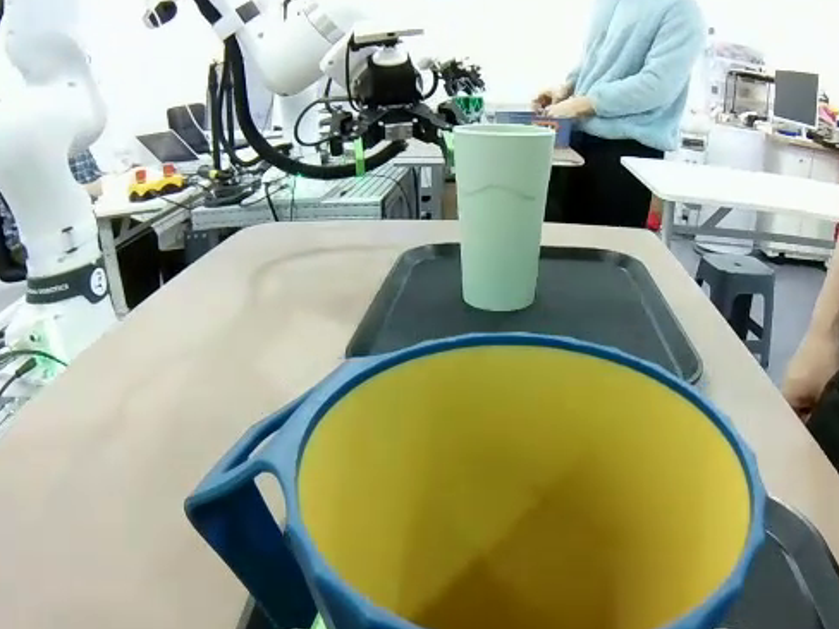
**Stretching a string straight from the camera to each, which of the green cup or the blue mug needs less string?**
The blue mug

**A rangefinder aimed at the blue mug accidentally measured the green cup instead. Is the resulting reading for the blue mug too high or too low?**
Too high

